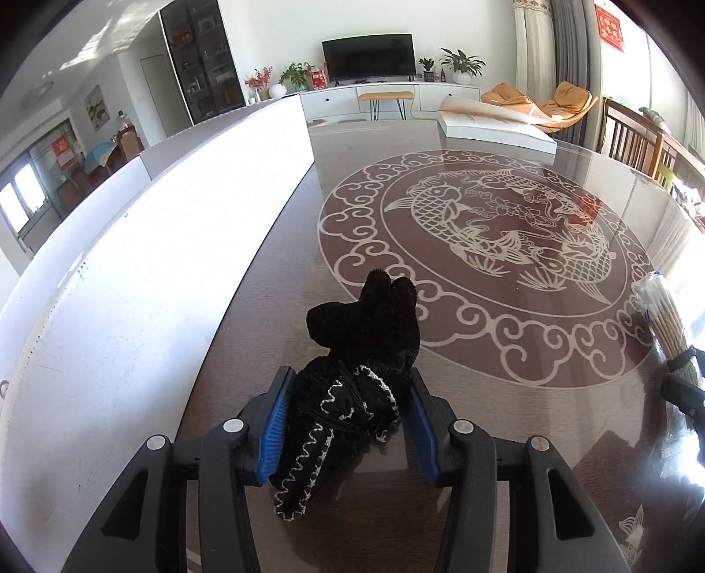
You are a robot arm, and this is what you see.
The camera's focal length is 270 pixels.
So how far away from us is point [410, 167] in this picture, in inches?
The depth is 10.9 in.
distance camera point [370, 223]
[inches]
Point [370, 223] sits about 8.4 in away.
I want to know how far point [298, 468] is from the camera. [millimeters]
Looks like 79 mm.
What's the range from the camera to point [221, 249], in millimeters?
Roughly 166 mm from the viewpoint.
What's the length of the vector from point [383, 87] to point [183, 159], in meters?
Just about 2.771 m.
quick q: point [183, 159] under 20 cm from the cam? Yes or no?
Yes.
